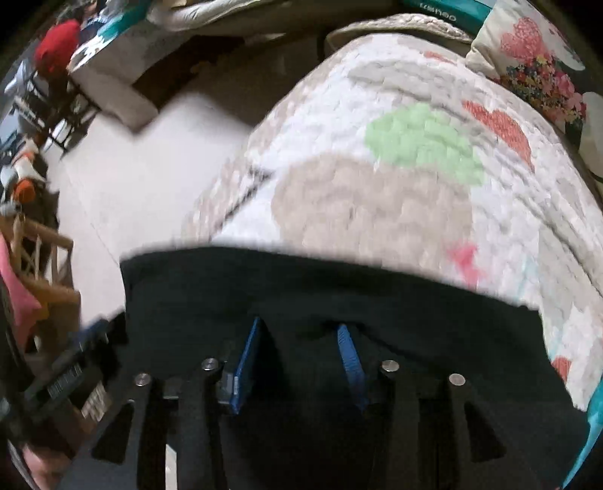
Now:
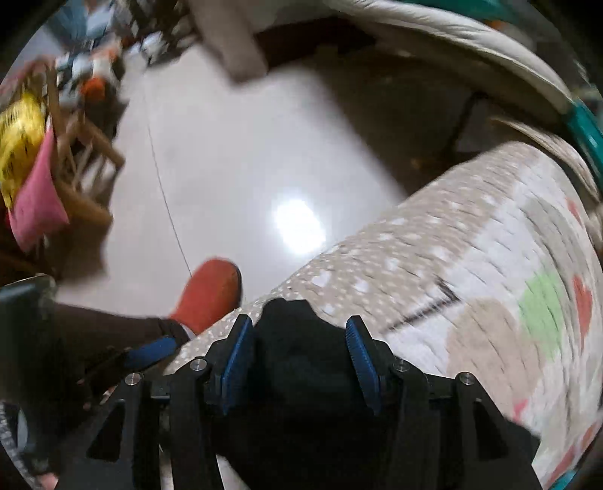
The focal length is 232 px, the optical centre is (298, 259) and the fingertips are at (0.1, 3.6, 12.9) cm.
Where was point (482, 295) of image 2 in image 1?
[302, 158]
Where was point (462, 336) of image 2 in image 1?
[290, 200]
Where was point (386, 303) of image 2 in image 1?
[211, 214]
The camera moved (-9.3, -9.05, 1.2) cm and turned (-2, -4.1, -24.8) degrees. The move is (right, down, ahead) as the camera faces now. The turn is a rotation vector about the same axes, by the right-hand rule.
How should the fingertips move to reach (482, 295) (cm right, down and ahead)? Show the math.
Same point in image 1: (302, 158)
Lens distortion: too large to triangulate
Estimated depth ≈ 13.0 cm
Right of the camera ≈ 13.6 cm
Down from the camera ≈ 2.6 cm
Offset = (right, down, depth) − fingertips = (13.6, 2.6, 13.0) − (0.1, 3.6, 12.9) = (13.5, -1.0, 0.1) cm
If I closed now, would that point be between the fingertips? no
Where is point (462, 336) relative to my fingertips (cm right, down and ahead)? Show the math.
Same point in image 1: (290, 200)
Lens distortion: too large to triangulate
Estimated depth ≈ 12.5 cm
Right of the camera ≈ 11.4 cm
Down from the camera ≈ 5.3 cm
Offset = (right, down, depth) − fingertips = (11.4, 5.3, 12.5) − (0.1, 3.6, 12.9) = (11.3, 1.7, -0.4) cm
If I closed now, would that point be between the fingertips? no
